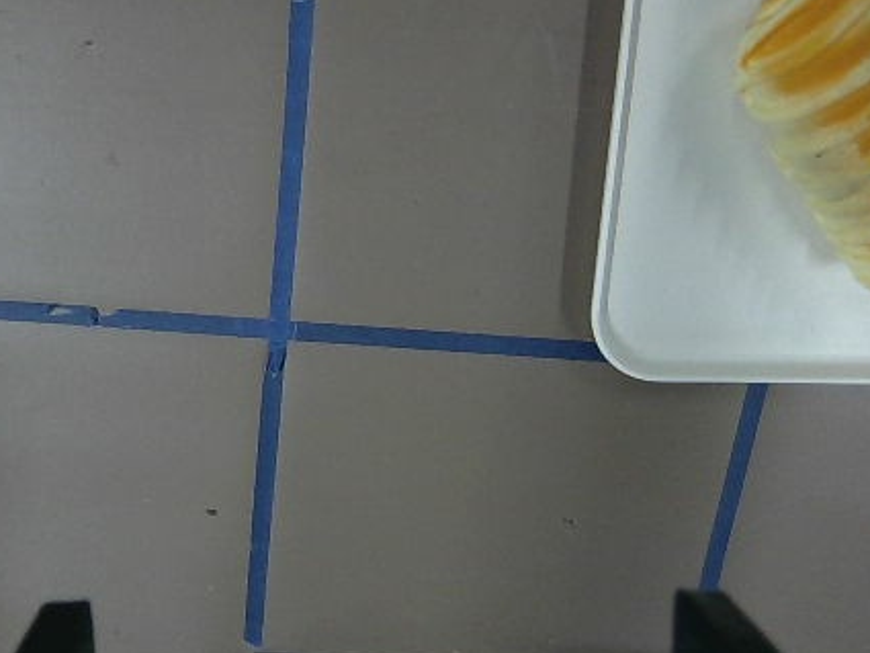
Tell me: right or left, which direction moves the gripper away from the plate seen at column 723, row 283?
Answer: Left.
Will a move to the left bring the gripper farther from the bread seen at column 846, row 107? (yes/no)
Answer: Yes.
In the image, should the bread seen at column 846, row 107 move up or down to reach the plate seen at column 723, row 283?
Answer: Down.
